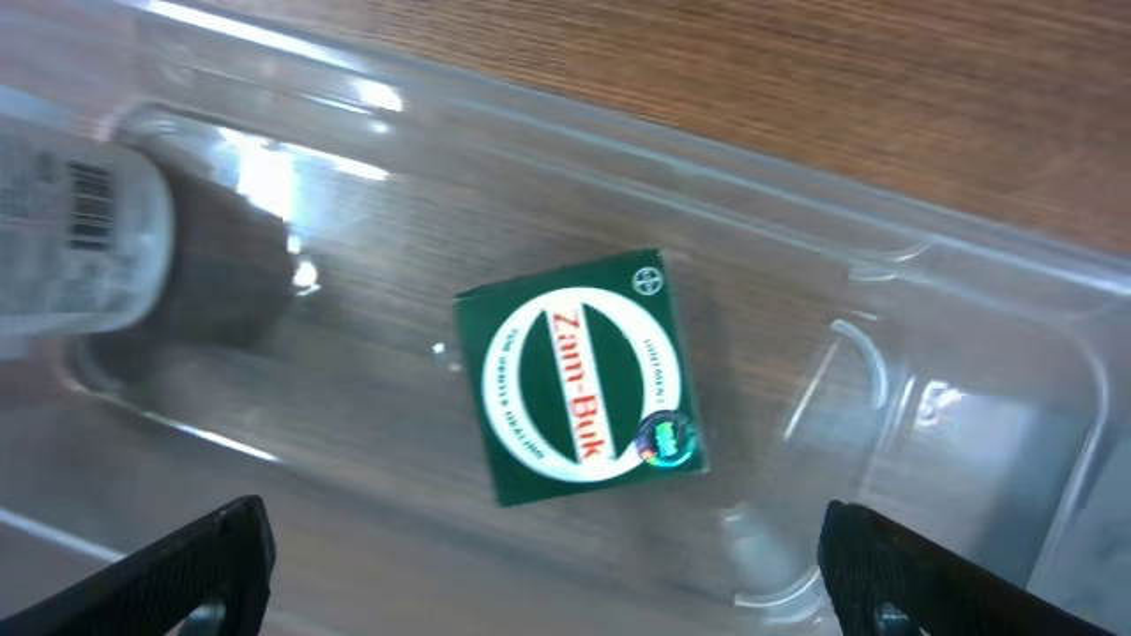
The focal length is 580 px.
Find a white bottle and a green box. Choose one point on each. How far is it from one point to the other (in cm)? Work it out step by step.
White bottle: at (83, 191), depth ≈ 16.7 cm
Green box: at (584, 391), depth ≈ 16.2 cm
Offset in the image plane ≈ 15.8 cm
Depth offset = 16.7 − 16.2 = 0.5 cm
Straight-line distance = √(offset in the image plane² + depth offset²) = √(15.8² + 0.5²) = 15.8 cm
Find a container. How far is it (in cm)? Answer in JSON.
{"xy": [909, 343], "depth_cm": 18.4}
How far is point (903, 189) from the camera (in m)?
0.18
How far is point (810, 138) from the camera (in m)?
0.18
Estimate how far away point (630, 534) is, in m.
0.20
